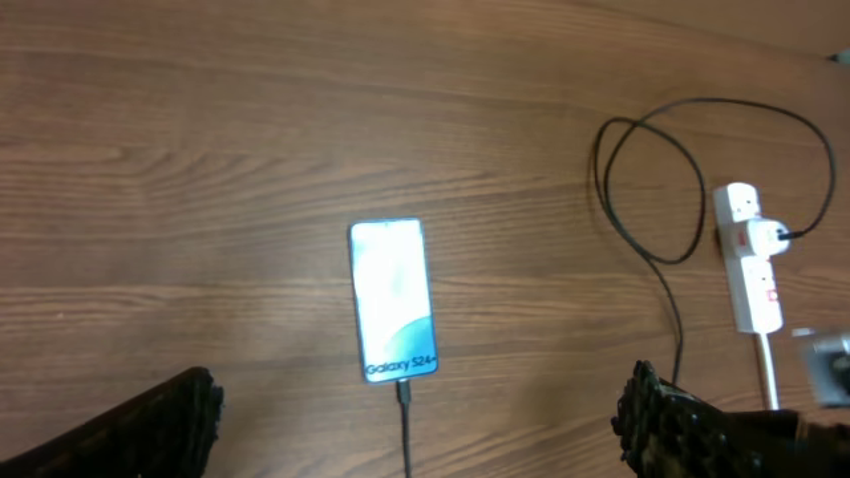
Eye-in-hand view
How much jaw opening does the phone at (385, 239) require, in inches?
Roughly 2.9 in.
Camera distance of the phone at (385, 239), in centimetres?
Roughly 43.9 cm.
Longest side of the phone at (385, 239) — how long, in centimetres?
That's around 15.8 cm.
